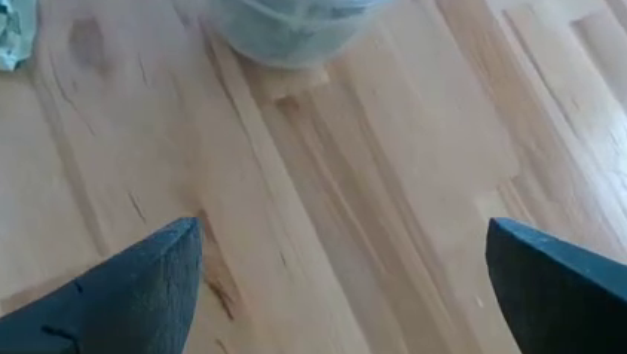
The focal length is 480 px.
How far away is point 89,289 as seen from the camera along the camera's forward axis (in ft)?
0.236

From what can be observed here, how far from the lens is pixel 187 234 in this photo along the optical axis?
97mm

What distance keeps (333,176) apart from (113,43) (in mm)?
127

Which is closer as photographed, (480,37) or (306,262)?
(306,262)

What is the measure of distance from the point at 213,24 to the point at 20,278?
0.147 m

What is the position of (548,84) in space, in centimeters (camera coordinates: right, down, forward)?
(14.6, -5.8, 29.9)

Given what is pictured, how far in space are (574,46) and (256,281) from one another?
0.255m

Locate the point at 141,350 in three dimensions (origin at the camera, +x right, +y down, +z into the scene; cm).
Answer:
(-2.7, 2.7, 7.7)

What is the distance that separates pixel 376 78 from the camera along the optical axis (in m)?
0.268

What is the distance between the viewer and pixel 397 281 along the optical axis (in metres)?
0.237

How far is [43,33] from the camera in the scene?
0.226 metres

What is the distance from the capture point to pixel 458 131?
0.272m

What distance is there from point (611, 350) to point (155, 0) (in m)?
0.244

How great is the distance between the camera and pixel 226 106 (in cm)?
24.0

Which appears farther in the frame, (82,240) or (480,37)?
(480,37)

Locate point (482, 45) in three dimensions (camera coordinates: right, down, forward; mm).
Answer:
(103, -81, 294)

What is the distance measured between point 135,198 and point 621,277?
190mm

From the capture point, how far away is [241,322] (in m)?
0.214

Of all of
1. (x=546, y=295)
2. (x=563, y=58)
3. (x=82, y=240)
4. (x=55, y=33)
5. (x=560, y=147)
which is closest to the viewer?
(x=546, y=295)

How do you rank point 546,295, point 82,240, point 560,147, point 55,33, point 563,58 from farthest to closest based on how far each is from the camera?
point 563,58 → point 560,147 → point 55,33 → point 82,240 → point 546,295

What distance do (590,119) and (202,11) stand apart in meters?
0.242

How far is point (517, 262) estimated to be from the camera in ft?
0.310

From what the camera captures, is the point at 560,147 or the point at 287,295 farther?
the point at 560,147
